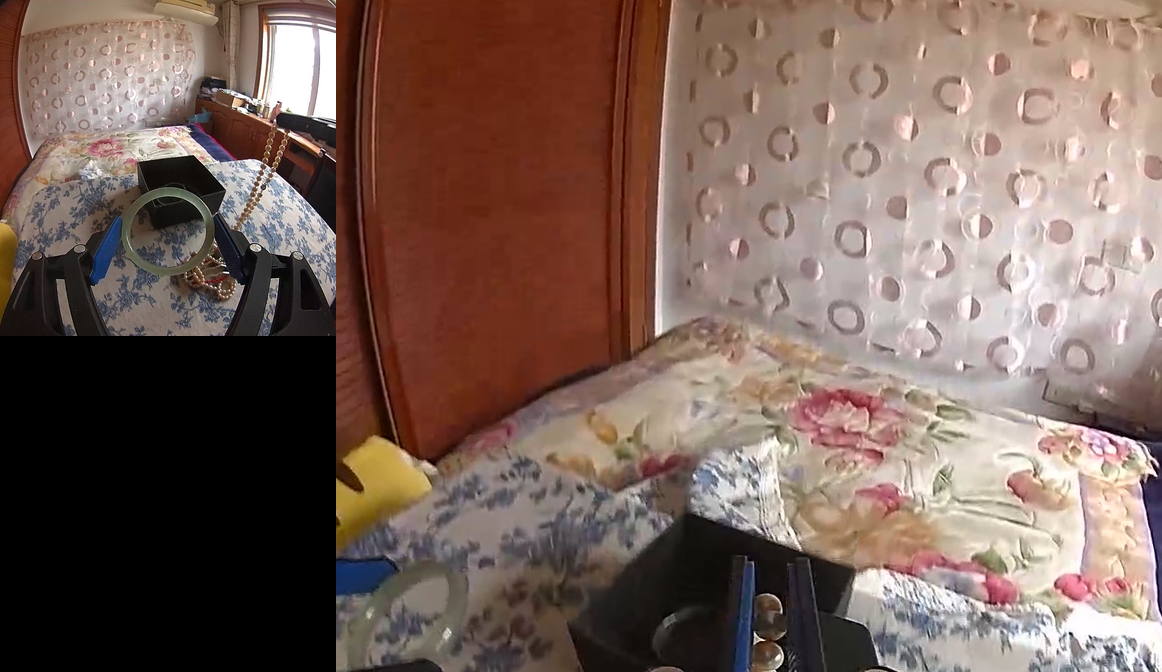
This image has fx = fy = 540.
Looking through the camera, point (696, 9) is about 2.1 m away.
The direct distance between point (816, 323) and point (696, 9) works out to 1.5 m.
Point (853, 334) and point (727, 419) sit about 1.1 m from each other.
As the crow flies, point (696, 336) to point (1119, 113) is 1.7 m.
In this photo, of point (1119, 113) and point (853, 334), the one closer to the camera is point (1119, 113).
Point (1023, 180) sits 1.8 m from the camera.
